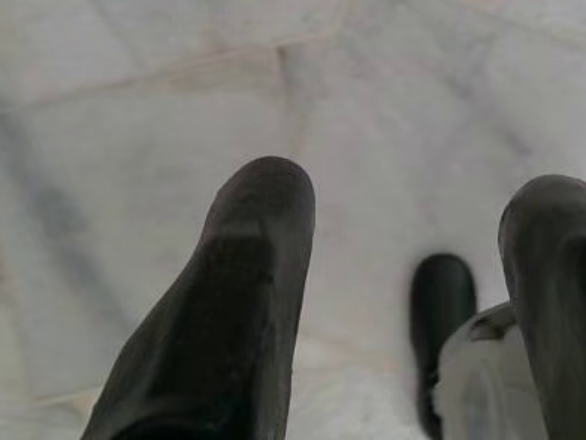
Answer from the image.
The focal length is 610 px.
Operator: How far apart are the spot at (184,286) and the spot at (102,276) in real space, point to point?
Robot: Roughly 655 mm in a straight line.
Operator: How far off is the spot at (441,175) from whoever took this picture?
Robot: 640 mm or so.
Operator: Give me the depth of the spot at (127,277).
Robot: It's roughly 692 mm from the lens.
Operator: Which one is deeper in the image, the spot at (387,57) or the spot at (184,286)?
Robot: The spot at (387,57), it's more distant.
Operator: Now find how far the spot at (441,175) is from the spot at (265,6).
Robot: I get 262 mm.
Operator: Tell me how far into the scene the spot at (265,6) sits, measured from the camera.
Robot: 650 mm from the camera.
